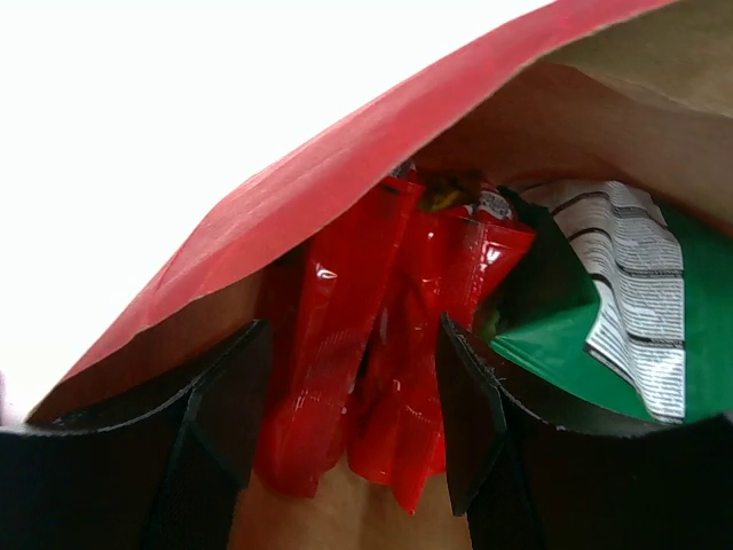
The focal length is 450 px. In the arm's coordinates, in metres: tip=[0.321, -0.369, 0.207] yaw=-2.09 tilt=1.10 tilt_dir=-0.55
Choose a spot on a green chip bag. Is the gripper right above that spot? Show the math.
Green chip bag: pixel (619, 331)
Spot straight below the gripper: (347, 358)
Offset right in the picture ≈ 0.085 m
Offset up in the picture ≈ 0.006 m
Picture right, in the arm's axes = (cos(yaw), sin(yaw)) = (cos(-2.09), sin(-2.09)) = (-0.496, -0.868)
Picture up, in the arm's axes = (-sin(yaw), cos(yaw)) = (0.868, -0.496)
Move = offset right * picture right + offset up * picture up = 0.085 * (-0.496, -0.868) + 0.006 * (0.868, -0.496) = (-0.037, -0.077) m
Target = tip + move = (0.321, -0.369) + (-0.037, -0.077) = (0.284, -0.446) m
Distance to move = sqrt((-0.037)^2 + (-0.077)^2) = 0.085 m
Lined up (within 0.02 m)? 0.085 >= 0.02, so no
